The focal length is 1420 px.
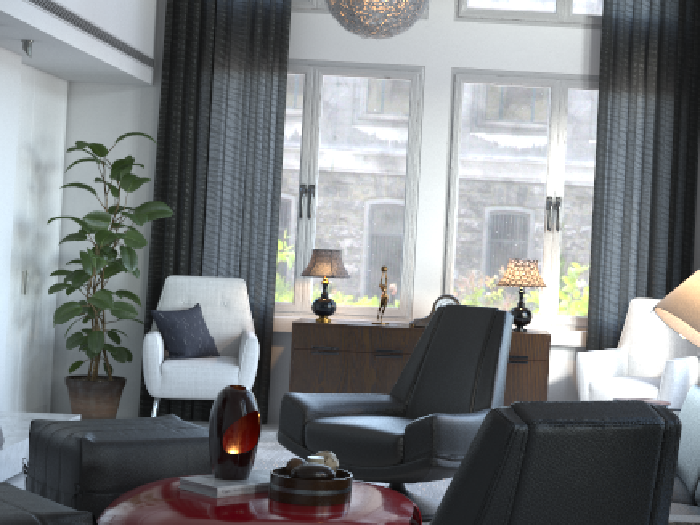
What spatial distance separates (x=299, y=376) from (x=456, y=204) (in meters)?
1.36

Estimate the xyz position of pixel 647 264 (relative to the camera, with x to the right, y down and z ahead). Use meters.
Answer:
(1.69, 0.01, 7.96)

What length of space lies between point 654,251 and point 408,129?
1.57m

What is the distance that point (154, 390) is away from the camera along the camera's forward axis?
749 cm

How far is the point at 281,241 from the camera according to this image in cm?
829

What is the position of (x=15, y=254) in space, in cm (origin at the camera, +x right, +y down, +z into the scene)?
(-171, -5, 761)

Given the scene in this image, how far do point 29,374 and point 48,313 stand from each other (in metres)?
0.43

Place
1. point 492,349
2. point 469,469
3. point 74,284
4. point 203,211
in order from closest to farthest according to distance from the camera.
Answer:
point 469,469 → point 492,349 → point 74,284 → point 203,211

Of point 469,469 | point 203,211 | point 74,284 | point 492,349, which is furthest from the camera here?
point 203,211

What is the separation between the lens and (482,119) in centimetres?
818

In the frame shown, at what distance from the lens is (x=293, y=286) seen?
829 cm

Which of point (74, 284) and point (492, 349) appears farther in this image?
point (74, 284)

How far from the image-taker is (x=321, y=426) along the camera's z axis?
560 cm

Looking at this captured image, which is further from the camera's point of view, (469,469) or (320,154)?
(320,154)

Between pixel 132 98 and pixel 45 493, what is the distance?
366 cm

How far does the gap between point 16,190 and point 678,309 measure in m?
3.69

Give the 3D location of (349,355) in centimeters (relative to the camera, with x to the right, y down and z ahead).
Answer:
(0, 50, 775)

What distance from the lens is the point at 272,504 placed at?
417 centimetres

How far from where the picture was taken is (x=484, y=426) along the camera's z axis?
241cm

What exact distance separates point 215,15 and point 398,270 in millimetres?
1783

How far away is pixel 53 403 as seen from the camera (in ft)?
27.5

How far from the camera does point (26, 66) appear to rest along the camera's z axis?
7.60 m
